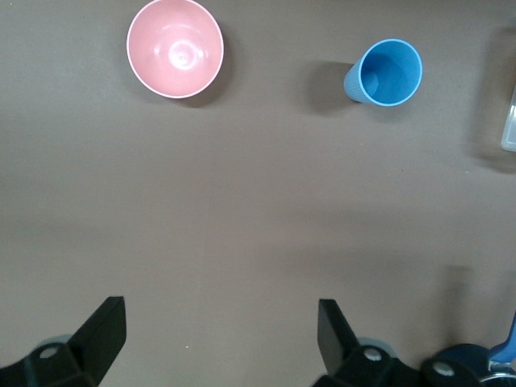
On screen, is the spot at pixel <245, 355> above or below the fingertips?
The spot at pixel <245, 355> appears below the fingertips in the photo.
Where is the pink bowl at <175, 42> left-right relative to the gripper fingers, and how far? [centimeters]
Roughly 9.5 centimeters left for the pink bowl at <175, 42>.
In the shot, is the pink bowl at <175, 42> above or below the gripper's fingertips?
The pink bowl at <175, 42> appears above the gripper's fingertips in the shot.
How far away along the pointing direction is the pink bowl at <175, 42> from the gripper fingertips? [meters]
Approximately 0.366 meters.
